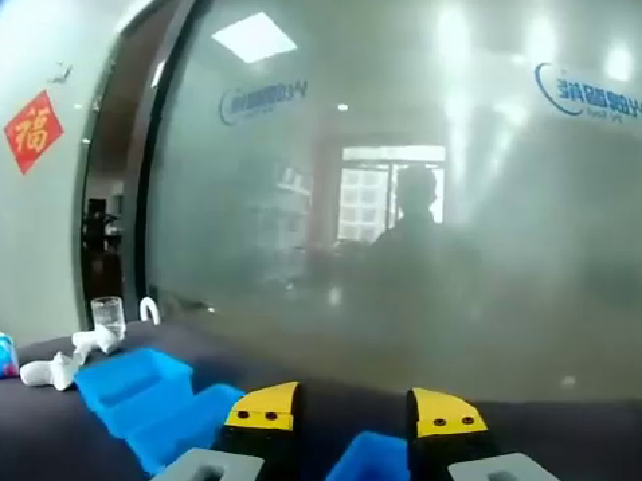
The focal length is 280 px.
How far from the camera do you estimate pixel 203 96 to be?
2.070 ft

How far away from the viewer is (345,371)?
46.6 cm

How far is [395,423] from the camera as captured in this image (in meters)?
0.319

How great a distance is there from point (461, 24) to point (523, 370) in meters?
0.599

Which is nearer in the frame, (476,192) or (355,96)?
(476,192)

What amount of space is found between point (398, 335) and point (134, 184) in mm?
795

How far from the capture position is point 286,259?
51.1cm

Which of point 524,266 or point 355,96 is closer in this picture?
point 524,266

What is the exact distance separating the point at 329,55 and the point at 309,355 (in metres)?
0.568

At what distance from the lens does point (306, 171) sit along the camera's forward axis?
0.486 meters

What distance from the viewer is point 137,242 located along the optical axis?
27.96 inches

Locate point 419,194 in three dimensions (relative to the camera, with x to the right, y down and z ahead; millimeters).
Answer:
(145, -70, 402)

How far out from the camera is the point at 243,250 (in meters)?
0.559

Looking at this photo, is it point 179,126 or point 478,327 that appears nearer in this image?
point 478,327

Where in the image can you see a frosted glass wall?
(455, 192)

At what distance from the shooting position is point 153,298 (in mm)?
743

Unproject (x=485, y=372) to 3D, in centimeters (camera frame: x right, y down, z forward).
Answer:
(25.3, 20.8, 35.7)

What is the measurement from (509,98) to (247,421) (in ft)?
1.596
